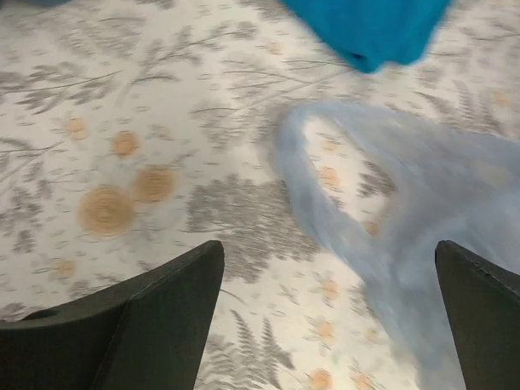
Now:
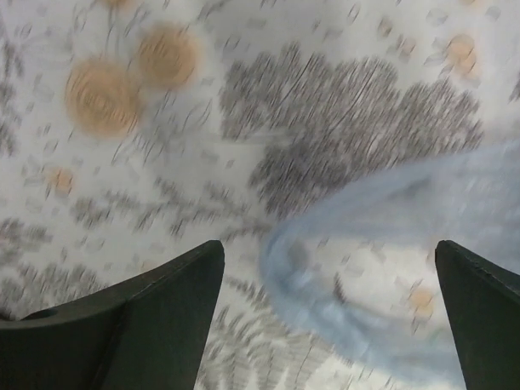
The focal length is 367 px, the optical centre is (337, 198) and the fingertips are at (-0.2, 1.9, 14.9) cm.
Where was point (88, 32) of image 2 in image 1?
[102, 172]
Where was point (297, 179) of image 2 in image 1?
[238, 254]
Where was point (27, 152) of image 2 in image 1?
[41, 250]
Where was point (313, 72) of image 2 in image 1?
[246, 189]
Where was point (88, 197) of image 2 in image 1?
[84, 280]
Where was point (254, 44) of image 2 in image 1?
[211, 175]
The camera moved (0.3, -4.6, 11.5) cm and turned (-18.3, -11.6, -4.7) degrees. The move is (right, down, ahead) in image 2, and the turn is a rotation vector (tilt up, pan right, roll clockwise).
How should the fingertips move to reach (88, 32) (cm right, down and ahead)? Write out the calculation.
Same point in image 1: (102, 172)
Lens distortion: small
With the camera's turn undone = (102, 172) rotated by (18.3, 11.6, 4.7) degrees = (190, 40)
Shift in x = 190 − 88 = 102 px
Pixels from centre = 190 − 337 = -147 px
Depth = (focal length × move right − pixels from centre × move ahead) / shift = (367 × 0.3 − (-147) × 11.5) / 102 = (110.1 − (-1690.5)) / 102 = 1800.6 / 102 = 17.7 cm
Right of the camera ≈ -12.2 cm
Down from the camera ≈ -8.0 cm
From the fingertips = (right, down, depth) − fingertips = (-12.2, -8.0, 17.7) − (-0.2, 1.9, 14.9) = (-12.0, -9.9, 2.8) cm
If I closed now, would that point be between the fingertips? no
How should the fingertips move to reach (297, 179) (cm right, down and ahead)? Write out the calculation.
Same point in image 1: (238, 254)
Lens distortion: small
With the camera's turn undone = (238, 254) rotated by (18.3, 11.6, 4.7) degrees = (315, 130)
Shift in y = 130 − 179 = -49 px
Pixels from centre = 130 − 198 = -68 px
Depth = (focal length × move down − pixels from centre × move ahead) / shift = (367 × (-4.6) − (-68) × 11.5) / (-49) = (-1688.2 − (-782)) / (-49) = -906.2 / (-49) = 18.5 cm
Right of the camera = (x − centre x) × depth / focal length = (297 − 337) × 18.5 / 367 = -2.0 cm
Down from the camera = (y − centre y) × depth / focal length = (179 − 198) × 18.5 / 367 = -1.0 cm
From the fingertips = (right, down, depth) − fingertips = (-2.0, -1.0, 18.5) − (-0.2, 1.9, 14.9) = (-1.8, -2.9, 3.6) cm
If I closed now, would that point be between the fingertips? no
